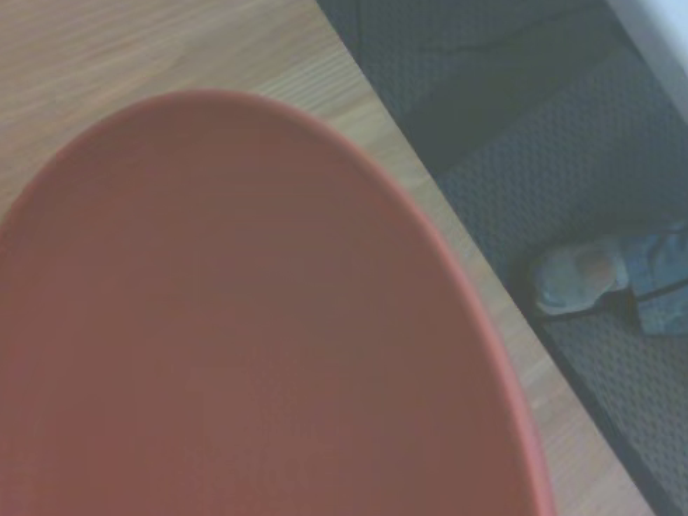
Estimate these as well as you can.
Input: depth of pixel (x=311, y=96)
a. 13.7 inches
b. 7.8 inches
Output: a
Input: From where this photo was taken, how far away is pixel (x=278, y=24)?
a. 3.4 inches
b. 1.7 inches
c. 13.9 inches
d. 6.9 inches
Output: c
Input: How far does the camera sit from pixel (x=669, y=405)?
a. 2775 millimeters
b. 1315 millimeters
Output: b
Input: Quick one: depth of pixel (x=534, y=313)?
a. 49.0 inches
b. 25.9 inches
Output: a
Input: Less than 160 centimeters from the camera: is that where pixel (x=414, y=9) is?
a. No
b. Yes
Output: b
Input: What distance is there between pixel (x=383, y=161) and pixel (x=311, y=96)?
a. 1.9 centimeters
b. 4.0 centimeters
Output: b
